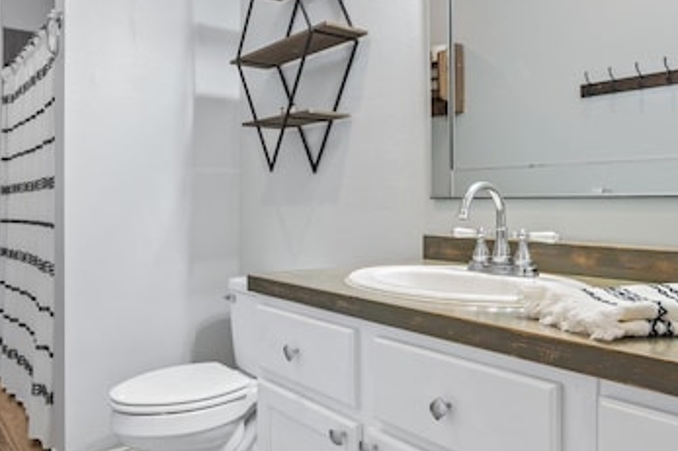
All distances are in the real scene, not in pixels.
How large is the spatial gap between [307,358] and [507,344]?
1.65 ft

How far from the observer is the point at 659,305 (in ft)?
2.63

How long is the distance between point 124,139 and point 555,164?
1604mm

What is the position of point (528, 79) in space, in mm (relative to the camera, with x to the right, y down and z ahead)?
(484, -380, 1523)

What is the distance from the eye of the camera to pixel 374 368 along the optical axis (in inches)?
43.3

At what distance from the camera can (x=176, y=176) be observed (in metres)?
2.42

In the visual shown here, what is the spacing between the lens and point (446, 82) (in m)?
1.70

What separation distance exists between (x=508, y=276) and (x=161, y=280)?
1.54 metres

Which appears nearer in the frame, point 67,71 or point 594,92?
point 594,92

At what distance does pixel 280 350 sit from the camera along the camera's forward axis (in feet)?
4.40

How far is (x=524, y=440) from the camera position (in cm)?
85

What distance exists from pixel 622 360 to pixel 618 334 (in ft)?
0.15

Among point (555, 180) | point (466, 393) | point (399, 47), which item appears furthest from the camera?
point (399, 47)

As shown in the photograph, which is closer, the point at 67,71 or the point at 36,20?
the point at 67,71

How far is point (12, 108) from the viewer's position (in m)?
2.91

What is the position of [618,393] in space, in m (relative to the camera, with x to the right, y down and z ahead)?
(0.34, 0.20, 0.76)

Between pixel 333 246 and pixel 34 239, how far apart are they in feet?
4.56

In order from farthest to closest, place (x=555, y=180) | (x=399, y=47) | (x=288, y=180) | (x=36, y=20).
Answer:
(x=36, y=20) → (x=288, y=180) → (x=399, y=47) → (x=555, y=180)

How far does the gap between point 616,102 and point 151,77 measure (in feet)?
5.67

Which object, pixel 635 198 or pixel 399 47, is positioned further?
pixel 399 47

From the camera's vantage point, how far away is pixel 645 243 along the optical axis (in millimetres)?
1300

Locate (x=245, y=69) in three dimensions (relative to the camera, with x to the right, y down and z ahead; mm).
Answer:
(-413, -686, 2511)

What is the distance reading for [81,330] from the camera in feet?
7.18
